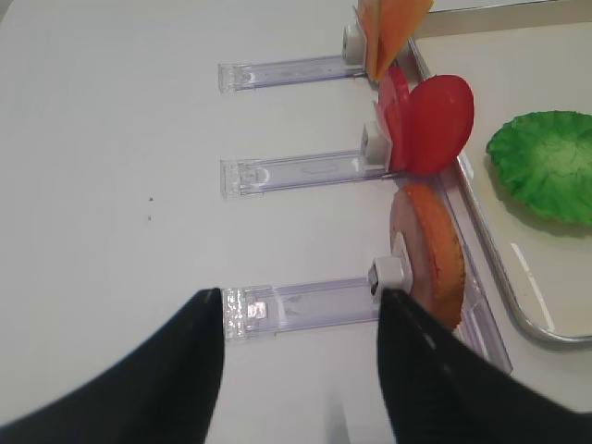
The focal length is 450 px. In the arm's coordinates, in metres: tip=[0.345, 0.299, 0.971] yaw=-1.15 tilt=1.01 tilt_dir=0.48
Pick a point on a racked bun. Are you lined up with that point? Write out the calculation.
Racked bun: at (427, 252)
Spot straight below the gripper: (325, 437)
Offset right in the image: about 0.063 m
Offset up in the image: about 0.074 m
Image right, in the arm's axes = (cos(yaw), sin(yaw)) = (cos(-1.15), sin(-1.15)) = (0.408, -0.913)
Image up, in the arm's axes = (-sin(yaw), cos(yaw)) = (0.913, 0.408)
Move = offset right * image right + offset up * image up = 0.063 * (0.408, -0.913) + 0.074 * (0.913, 0.408) = (0.093, -0.027) m
Target = tip + move = (0.345, 0.299) + (0.093, -0.027) = (0.438, 0.272) m
Distance to move = sqrt(0.093^2 + (-0.027)^2) = 0.097 m
Lined up (within 0.02 m)? 0.097 >= 0.02, so no
